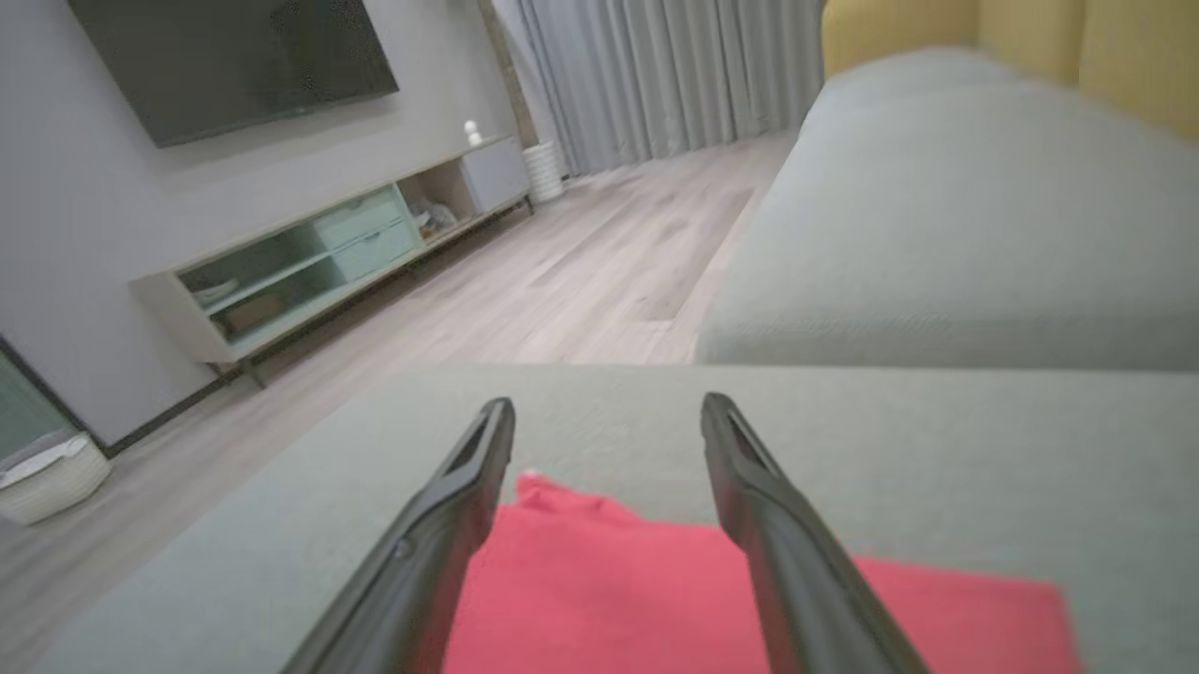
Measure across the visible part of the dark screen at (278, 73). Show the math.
Real size ≈ 116.6 cm
Edges: (111, 73), (392, 73)
Apparent size = 392 − 111 = 281 px
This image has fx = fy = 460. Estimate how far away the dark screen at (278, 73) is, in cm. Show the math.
Depth = focal length × real size ÷ apparent size = 460 × 116.6 ÷ 281 = 190.9 cm
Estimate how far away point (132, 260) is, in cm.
159.6
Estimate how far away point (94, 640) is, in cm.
30.3
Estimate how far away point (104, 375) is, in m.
1.547
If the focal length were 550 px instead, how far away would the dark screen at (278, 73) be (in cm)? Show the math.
Depth = focal length × real size ÷ apparent size = 550 × 116.6 ÷ 281 = 228.2 cm
